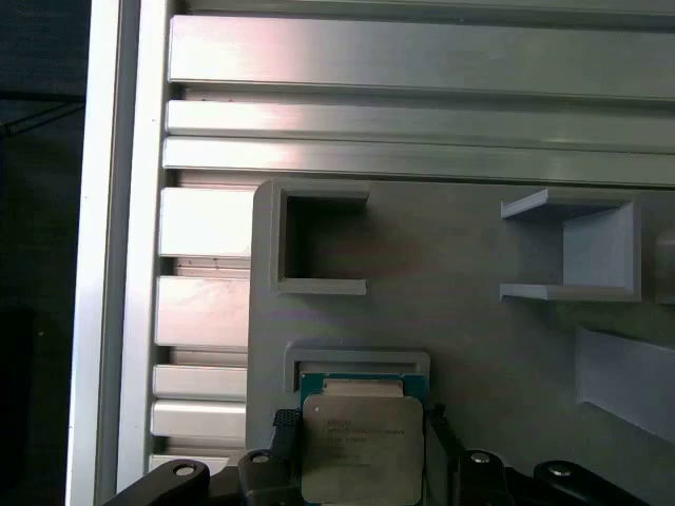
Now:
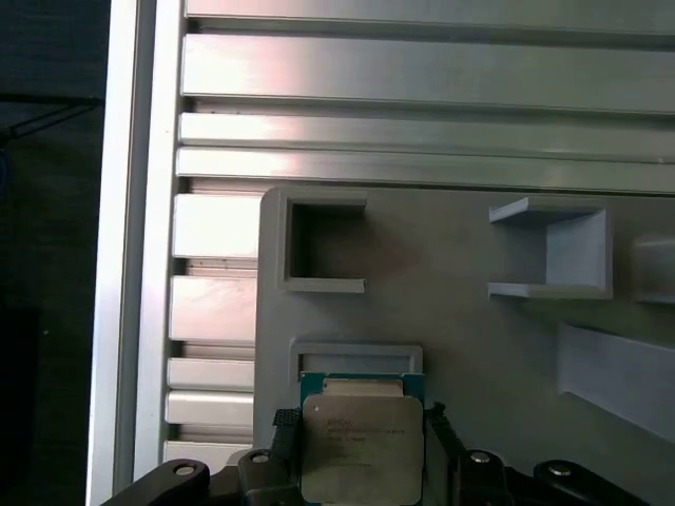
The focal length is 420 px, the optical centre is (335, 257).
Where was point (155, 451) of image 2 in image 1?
[140, 465]
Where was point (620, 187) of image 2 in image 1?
[642, 180]
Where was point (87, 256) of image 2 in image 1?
hidden
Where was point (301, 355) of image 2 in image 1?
[297, 363]
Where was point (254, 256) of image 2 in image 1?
[247, 255]
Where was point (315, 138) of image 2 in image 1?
[313, 128]
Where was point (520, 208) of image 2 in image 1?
[538, 201]
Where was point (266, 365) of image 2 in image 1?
[259, 372]
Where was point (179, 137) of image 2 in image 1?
[166, 127]
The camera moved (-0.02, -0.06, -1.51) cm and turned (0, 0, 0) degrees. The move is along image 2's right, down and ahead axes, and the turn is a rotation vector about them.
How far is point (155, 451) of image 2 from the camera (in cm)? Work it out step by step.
Same point in image 1: (140, 465)
Lens distortion: small
With the camera's turn undone = (140, 465) rotated by (0, 0, 0) degrees = (140, 465)
Disparity in x = 140 − 155 = -15 px
Pixels from centre = 140 − 335 = -195 px
Depth = (focal length × move right − pixels from centre × move ahead) / disparity = (420 × (-0.02) − (-195) × (-1.51)) / (-15) = (-8.4 − 294.45) / (-15) = -302.85 / (-15) = 20.2 cm
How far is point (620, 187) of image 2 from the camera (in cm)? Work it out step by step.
Same point in image 1: (642, 180)
Lens distortion: small
With the camera's turn undone = (642, 180) rotated by (0, 0, 0) degrees = (642, 180)
Disparity in x = 642 − 620 = 22 px
Pixels from centre = 642 − 335 = 307 px
Depth = (focal length × move right − pixels from centre × move ahead) / disparity = (420 × (-0.02) − 307 × (-1.51)) / 22 = (-8.4 − (-463.57)) / 22 = 455.17 / 22 = 20.7 cm
